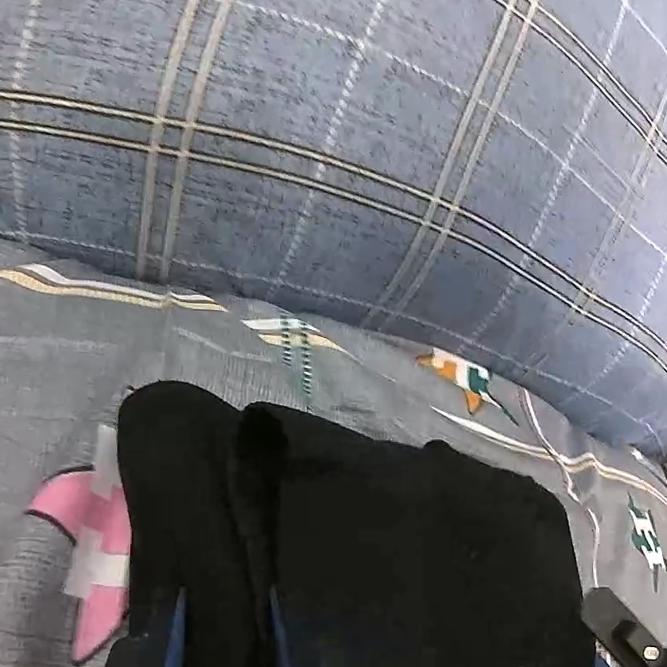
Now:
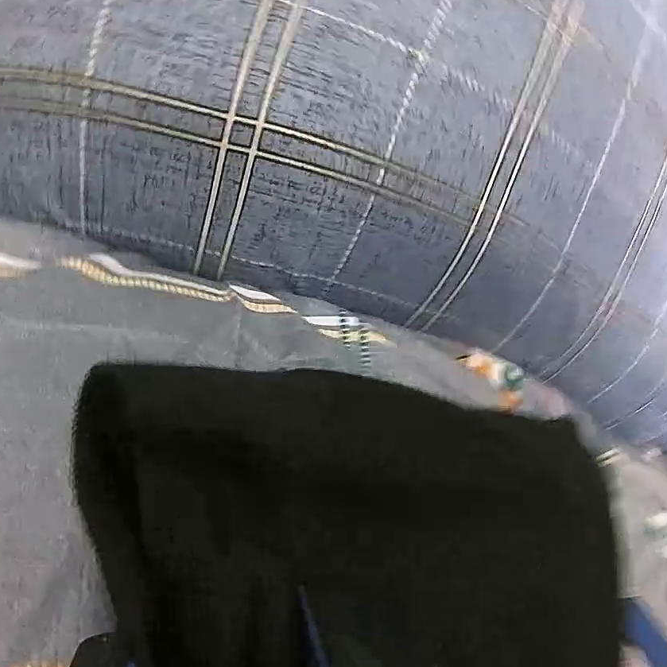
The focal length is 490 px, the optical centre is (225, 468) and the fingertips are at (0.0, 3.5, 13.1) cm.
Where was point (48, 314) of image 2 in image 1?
out of view
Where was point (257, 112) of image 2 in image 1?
[186, 113]
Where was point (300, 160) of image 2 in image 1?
[234, 159]
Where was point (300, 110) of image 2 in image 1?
[231, 108]
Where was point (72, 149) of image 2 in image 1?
[6, 161]
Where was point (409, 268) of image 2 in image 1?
[358, 266]
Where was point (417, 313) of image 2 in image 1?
[372, 313]
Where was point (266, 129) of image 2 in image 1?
[197, 130]
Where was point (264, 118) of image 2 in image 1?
[194, 119]
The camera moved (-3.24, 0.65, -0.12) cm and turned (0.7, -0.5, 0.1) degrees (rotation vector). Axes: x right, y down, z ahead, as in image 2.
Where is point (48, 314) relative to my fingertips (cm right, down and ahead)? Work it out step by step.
In image 1: out of view, so can't triangulate
Depth ≈ 19.7 cm
Right of the camera ≈ -7.7 cm
Down from the camera ≈ -6.7 cm
From the fingertips = (right, down, depth) - fingertips = (-7.7, -6.7, 19.7) - (0.0, 3.5, 13.1) = (-7.7, -10.2, 6.6) cm
Between the fingers? no
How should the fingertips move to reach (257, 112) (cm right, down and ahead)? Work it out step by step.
In image 1: (186, 113)
Lens distortion: too large to triangulate
Depth ≈ 19.3 cm
Right of the camera ≈ 1.6 cm
Down from the camera ≈ -17.4 cm
From the fingertips = (right, down, depth) - fingertips = (1.6, -17.4, 19.3) - (0.0, 3.5, 13.1) = (1.6, -20.9, 6.2) cm
Between the fingers? no
